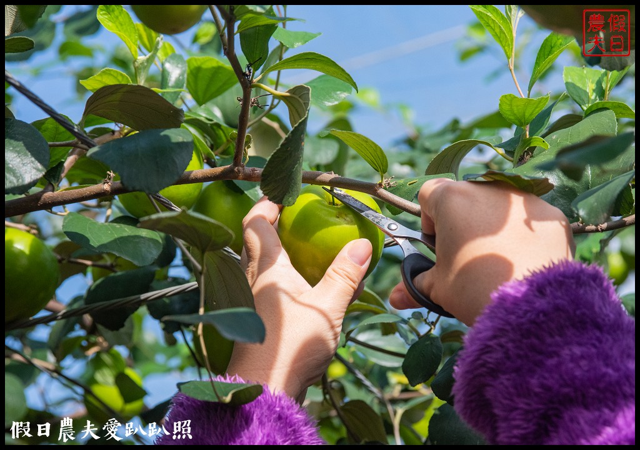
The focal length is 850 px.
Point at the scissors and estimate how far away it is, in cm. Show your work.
Position in the image: (404, 242)
Endpoints: (337, 187), (453, 315)
Size in the image = sqrt((453 - 337)^2 + (315 - 187)^2) = 173 px
Physical size: about 11.8 cm
Distance from the camera = focal length * physical size / size in the image = 850 * 11.8 / 173 = 58.0 cm
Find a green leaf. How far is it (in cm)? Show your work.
Position in the image: (287, 161)
Endpoints: (276, 202), (304, 85)
Size in the image = sqrt((304 - 276)^2 + (202 - 85)^2) = 120 px
Physical size: about 7.2 cm
Distance from the camera = focal length * physical size / size in the image = 850 * 7.2 / 120 = 51.0 cm
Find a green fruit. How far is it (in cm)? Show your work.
Position in the image: (325, 231)
Endpoints: (280, 239), (372, 223)
Size in the image = sqrt((372 - 280)^2 + (239 - 223)^2) = 93 px
Physical size: about 6.7 cm
Distance from the camera = focal length * physical size / size in the image = 850 * 6.7 / 93 = 61.2 cm
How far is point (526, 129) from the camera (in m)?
0.67
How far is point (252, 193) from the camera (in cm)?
67.2
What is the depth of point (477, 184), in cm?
54.1
